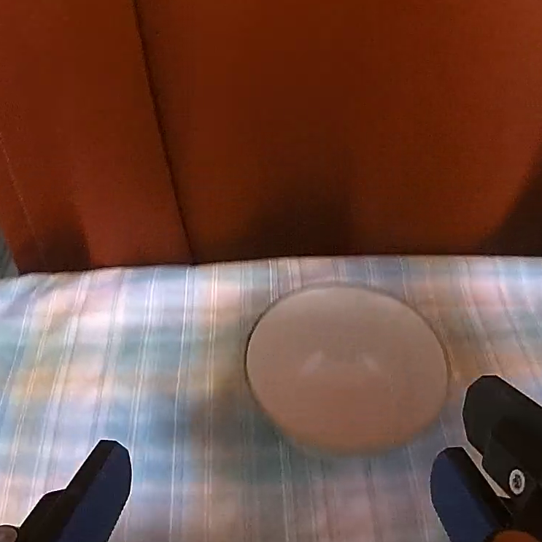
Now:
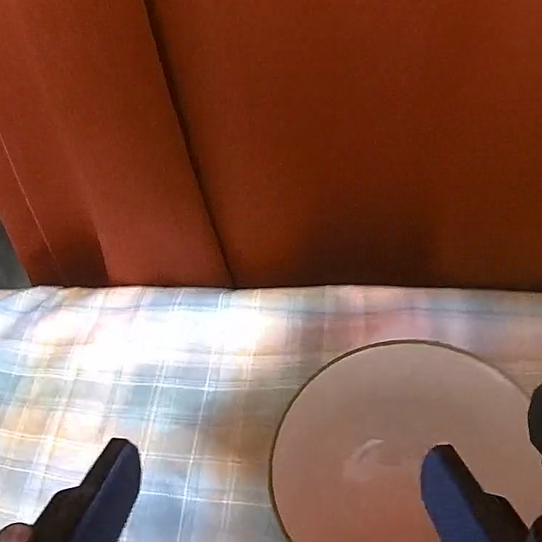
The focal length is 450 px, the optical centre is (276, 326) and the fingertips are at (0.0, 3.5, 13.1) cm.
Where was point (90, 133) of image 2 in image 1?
[81, 139]
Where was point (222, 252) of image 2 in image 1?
[186, 231]
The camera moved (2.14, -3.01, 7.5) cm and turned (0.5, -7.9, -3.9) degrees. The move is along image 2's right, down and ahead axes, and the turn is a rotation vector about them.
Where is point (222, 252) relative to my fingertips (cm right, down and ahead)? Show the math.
In image 1: (186, 231)
Lens distortion: small
Corrected for the turn = (186, 231) rotated by (-0.5, 7.9, 3.9) degrees = (256, 233)
Disparity in x = 256 - 222 = 34 px
Pixels from centre = 256 - 276 = -20 px
Depth = (focal length * move right - pixels from centre * move ahead) / disparity = (450 * 2.14 - (-20) * 7.5) / 34 = (963 - (-150)) / 34 = 1113 / 34 = 32.7 cm
Right of the camera = (x - centre x) * depth / focal length = (222 - 276) * 32.7 / 450 = -3.9 cm
Down from the camera = (y - centre y) * depth / focal length = (252 - 326) * 32.7 / 450 = -5.4 cm
From the fingertips = (right, down, depth) - fingertips = (-3.9, -5.4, 32.7) - (0.0, 3.5, 13.1) = (-3.9, -8.9, 19.6) cm
If I closed now, would that point be between the fingertips? no
